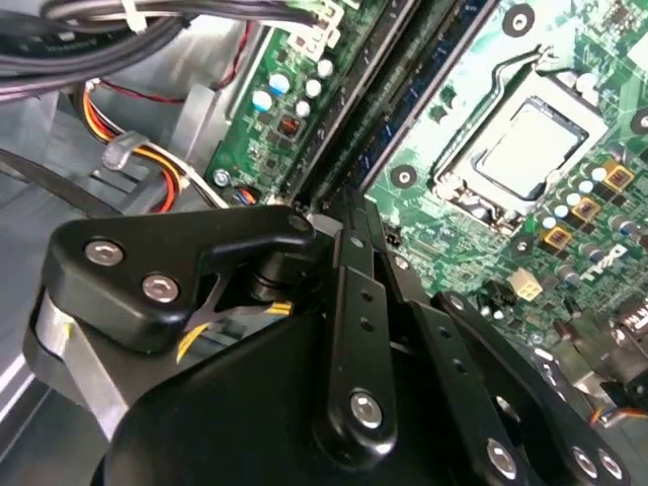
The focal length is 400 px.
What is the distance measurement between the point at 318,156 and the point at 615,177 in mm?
136

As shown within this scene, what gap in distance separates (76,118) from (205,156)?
0.055 m

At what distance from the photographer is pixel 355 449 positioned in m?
0.059

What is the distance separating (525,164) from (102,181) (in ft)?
0.658

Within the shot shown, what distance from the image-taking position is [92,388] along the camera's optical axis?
0.230ft

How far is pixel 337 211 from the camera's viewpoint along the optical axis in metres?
0.158

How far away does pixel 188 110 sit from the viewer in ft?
0.586

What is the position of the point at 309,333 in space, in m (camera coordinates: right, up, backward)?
(-0.003, -0.020, -0.085)

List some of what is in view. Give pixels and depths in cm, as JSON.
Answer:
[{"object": "glossy silver CPU socket", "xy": [527, 147], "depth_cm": 17.5}]

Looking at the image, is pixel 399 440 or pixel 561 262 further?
pixel 561 262

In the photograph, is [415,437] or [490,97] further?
[490,97]

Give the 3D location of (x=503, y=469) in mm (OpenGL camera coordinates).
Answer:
(29, -37, -64)

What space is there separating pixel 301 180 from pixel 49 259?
4.33 inches

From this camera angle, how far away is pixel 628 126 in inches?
6.86

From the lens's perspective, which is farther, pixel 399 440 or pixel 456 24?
pixel 456 24

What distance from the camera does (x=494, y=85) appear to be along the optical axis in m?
0.166

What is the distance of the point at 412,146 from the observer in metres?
0.181

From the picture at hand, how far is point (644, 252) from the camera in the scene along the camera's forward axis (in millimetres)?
209
